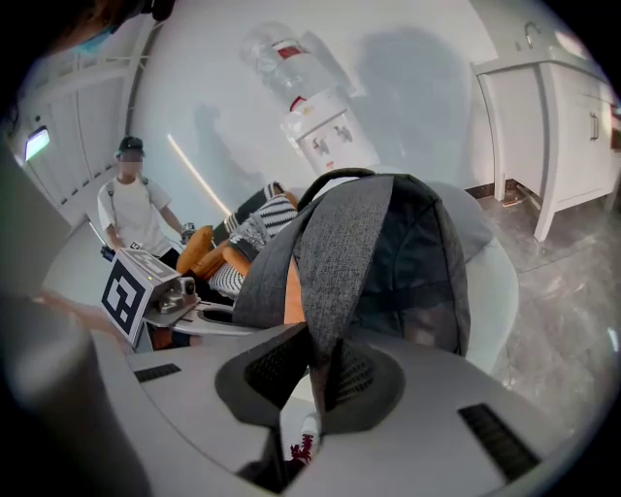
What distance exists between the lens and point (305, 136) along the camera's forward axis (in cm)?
50.6

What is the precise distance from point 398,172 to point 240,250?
0.707 m

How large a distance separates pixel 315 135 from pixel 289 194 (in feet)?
1.856

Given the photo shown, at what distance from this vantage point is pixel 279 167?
937mm

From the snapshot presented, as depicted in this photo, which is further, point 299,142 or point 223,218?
point 223,218

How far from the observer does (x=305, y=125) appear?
473 millimetres

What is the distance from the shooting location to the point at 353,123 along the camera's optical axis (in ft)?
1.425

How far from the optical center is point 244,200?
1231 mm

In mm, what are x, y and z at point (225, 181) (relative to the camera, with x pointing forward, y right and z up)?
(1130, -774, 618)

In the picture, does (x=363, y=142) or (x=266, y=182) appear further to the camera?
(x=266, y=182)

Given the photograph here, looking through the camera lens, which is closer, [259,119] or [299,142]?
[299,142]

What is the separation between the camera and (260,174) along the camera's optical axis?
1010mm

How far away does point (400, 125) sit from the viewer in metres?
0.405

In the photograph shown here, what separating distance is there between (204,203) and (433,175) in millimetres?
1975

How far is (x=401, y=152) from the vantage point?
488 mm

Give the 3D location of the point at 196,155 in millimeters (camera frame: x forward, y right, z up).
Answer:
(1002, -1063, 867)

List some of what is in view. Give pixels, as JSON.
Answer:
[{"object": "person", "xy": [132, 209]}, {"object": "backpack", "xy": [407, 261]}, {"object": "water dispenser", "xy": [311, 107]}, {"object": "white cabinet", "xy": [543, 125]}]

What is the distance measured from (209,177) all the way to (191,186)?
0.375 meters
